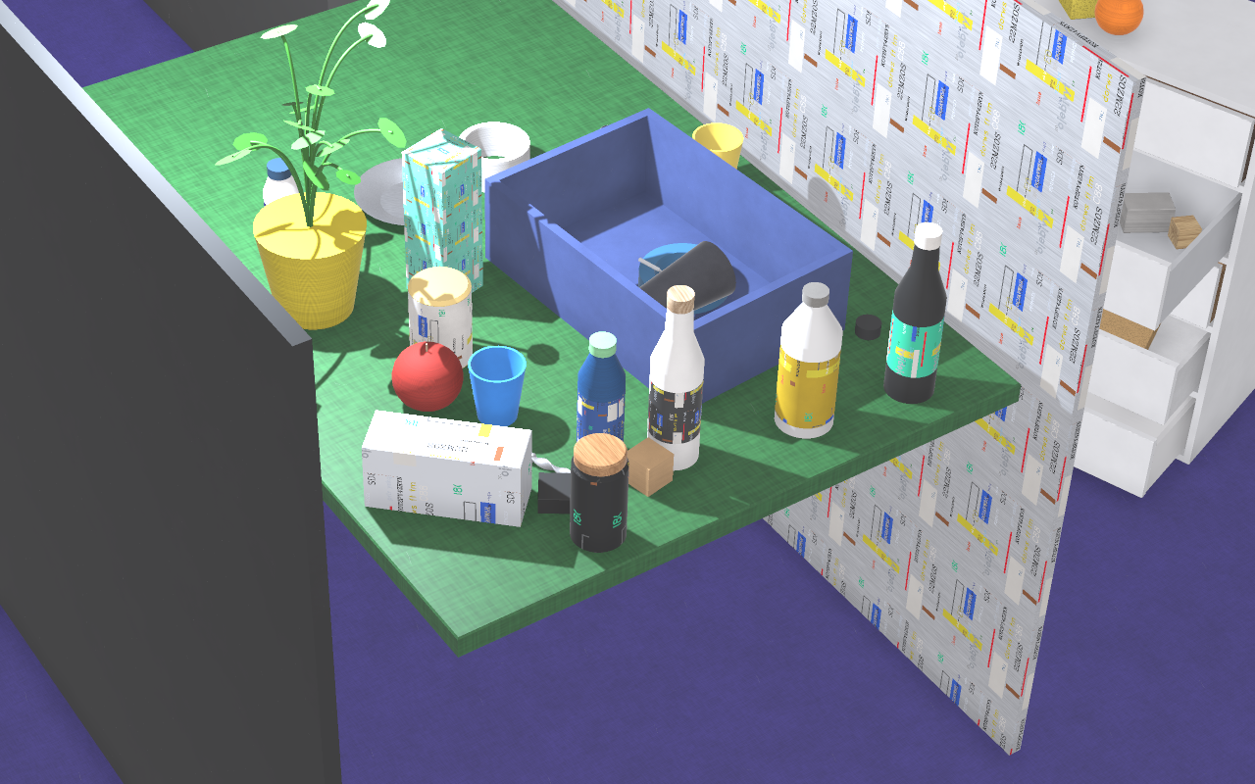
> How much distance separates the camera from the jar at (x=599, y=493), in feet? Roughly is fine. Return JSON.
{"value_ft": 9}
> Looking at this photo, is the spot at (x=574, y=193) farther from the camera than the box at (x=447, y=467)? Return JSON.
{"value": true}
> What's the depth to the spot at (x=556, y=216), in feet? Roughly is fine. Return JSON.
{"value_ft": 10}
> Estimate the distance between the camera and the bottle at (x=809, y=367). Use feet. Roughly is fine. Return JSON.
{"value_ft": 9}
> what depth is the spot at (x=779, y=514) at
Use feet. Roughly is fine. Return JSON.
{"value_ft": 12}
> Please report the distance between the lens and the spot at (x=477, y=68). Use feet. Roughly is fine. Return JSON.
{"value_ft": 11}
